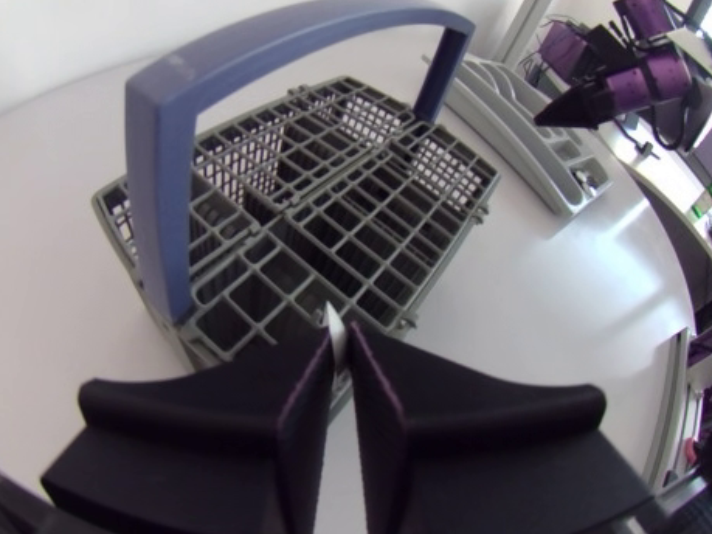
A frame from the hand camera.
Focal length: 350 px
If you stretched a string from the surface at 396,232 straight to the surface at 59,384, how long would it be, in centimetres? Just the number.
25.1
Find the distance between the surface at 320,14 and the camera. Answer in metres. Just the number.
0.079
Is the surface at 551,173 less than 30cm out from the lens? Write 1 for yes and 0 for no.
0
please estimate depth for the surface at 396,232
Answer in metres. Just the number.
0.179
